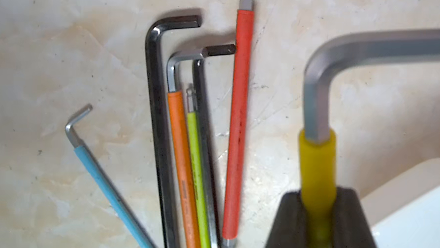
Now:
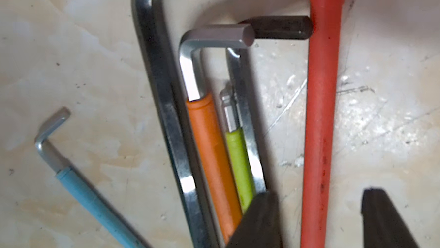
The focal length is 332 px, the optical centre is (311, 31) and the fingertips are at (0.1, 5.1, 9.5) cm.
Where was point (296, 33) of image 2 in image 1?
[229, 52]
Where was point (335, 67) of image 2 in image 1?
[248, 73]
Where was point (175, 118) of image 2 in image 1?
[158, 106]
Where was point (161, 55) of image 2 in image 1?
[156, 67]
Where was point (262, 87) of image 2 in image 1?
[209, 86]
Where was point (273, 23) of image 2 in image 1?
[217, 47]
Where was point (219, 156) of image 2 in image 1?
[182, 127]
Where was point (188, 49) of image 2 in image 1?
[172, 62]
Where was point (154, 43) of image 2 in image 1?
[154, 60]
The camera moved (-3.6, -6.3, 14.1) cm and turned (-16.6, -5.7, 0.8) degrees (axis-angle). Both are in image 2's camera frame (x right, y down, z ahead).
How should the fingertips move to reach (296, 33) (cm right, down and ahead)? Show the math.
Same point in image 1: (229, 52)
Lens distortion: small
Corrected for the turn = (229, 52) rotated by (16.6, 5.7, -0.8) degrees = (262, -44)
Shift in y = -44 - 33 = -77 px
Pixels from centre = -44 - 31 = -75 px
Depth = (focal length * move down - pixels from centre * move ahead) / shift = (332 * (-6.3) - (-75) * 14.1) / (-77) = (-2091.6 - (-1057.5)) / (-77) = -1034.1 / (-77) = 13.4 cm
Right of the camera = (x - centre x) * depth / focal length = (296 - 311) * 13.4 / 332 = -0.6 cm
Down from the camera = (y - centre y) * depth / focal length = (33 - 31) * 13.4 / 332 = 0.1 cm
From the fingertips = (right, down, depth) - fingertips = (-0.6, 0.1, 13.4) - (0.1, 5.1, 9.5) = (-0.7, -5.0, 3.9) cm
Between the fingers? no
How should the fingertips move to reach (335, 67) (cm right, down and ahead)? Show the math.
Same point in image 1: (248, 73)
Lens distortion: small
Corrected for the turn = (248, 73) rotated by (16.6, 5.7, -0.8) degrees = (282, -23)
Shift in y = -23 - 67 = -90 px
Pixels from centre = -23 - 31 = -54 px
Depth = (focal length * move down - pixels from centre * move ahead) / shift = (332 * (-6.3) - (-54) * 14.1) / (-90) = (-2091.6 - (-761.4)) / (-90) = -1330.2 / (-90) = 14.8 cm
Right of the camera = (x - centre x) * depth / focal length = (335 - 311) * 14.8 / 332 = 1.1 cm
Down from the camera = (y - centre y) * depth / focal length = (67 - 31) * 14.8 / 332 = 1.6 cm
From the fingertips = (right, down, depth) - fingertips = (1.1, 1.6, 14.8) - (0.1, 5.1, 9.5) = (1.0, -3.5, 5.3) cm
Between the fingers? no
